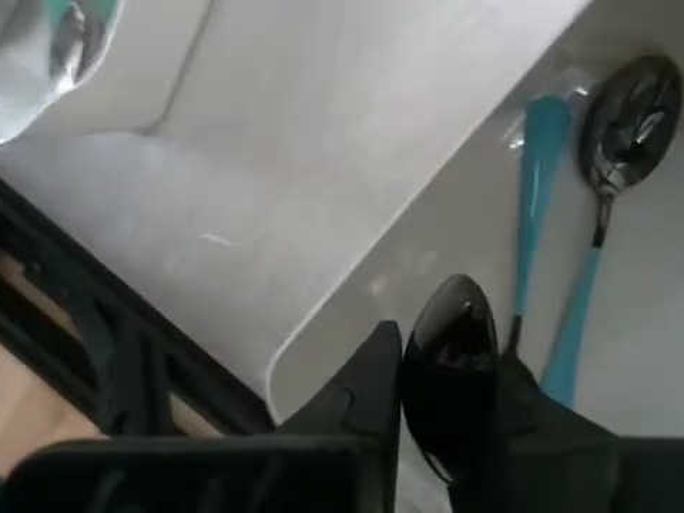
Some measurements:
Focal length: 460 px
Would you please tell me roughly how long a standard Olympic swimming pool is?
About 50 metres
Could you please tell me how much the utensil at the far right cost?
Can't tell from the photo
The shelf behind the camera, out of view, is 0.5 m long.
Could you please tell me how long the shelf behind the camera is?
0.5 m
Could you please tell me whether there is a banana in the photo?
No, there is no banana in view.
From the camera, how far is the white bin at pixel (411, 214)? [centimeters] No need to be exact.
It's roughly 23 cm from the lens.
how far the white bin at pixel (411, 214) from the teal handle at pixel (543, 153)
[centimeters] No need to be exact.
My estimate is 7 cm.
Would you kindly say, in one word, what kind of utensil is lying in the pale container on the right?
Spoon
How much further from the lens than pixel (335, 385) is pixel (36, 225)? [centimeters] No need to be exact.
20 cm behind.
From this vantage point, how far off is the teal handle at pixel (543, 153)? [centimeters] No need to be exact.
20 cm from the camera.
